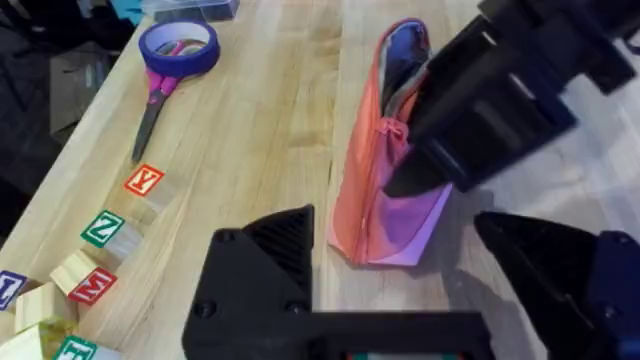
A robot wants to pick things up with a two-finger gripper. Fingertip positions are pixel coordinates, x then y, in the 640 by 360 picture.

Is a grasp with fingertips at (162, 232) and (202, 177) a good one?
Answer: No

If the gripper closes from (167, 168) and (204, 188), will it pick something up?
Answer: No

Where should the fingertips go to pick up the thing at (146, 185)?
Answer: [[135, 219], [178, 171]]

